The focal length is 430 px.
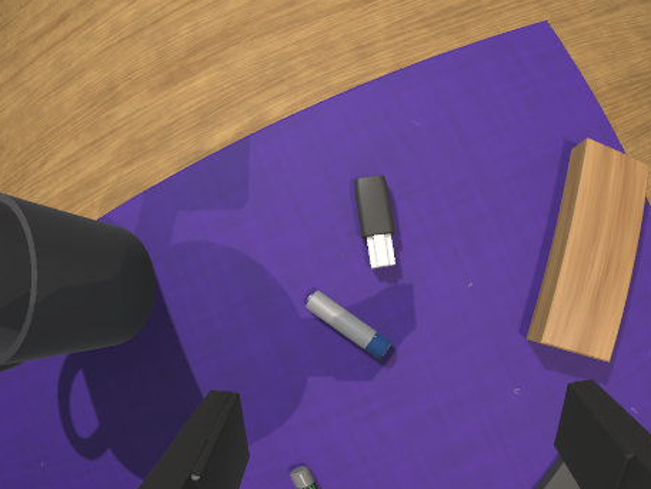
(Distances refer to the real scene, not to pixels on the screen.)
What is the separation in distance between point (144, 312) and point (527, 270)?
0.202m

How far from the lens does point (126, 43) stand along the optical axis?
994 mm

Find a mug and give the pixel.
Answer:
(69, 283)

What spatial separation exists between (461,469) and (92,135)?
109.6cm

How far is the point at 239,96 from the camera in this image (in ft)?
3.060

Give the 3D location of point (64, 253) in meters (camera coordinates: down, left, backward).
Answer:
(0.003, 0.104, -0.151)

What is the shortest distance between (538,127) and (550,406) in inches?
5.95

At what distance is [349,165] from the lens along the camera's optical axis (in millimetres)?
220

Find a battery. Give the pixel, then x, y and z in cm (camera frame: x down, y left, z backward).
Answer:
(347, 325), at (3.8, -1.0, -20.1)

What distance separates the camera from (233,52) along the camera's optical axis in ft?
3.114

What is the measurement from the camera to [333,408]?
0.207 meters

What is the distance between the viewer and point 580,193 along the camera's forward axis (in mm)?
183

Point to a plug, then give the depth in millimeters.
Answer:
(376, 219), 204 millimeters

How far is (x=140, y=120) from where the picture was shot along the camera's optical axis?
957 millimetres

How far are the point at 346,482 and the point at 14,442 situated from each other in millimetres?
231

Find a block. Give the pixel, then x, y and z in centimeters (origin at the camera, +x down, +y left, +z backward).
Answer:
[591, 252], at (0.3, -12.7, -18.0)

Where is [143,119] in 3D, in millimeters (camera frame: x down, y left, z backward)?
(-299, 444, -957)

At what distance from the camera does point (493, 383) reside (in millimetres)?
199
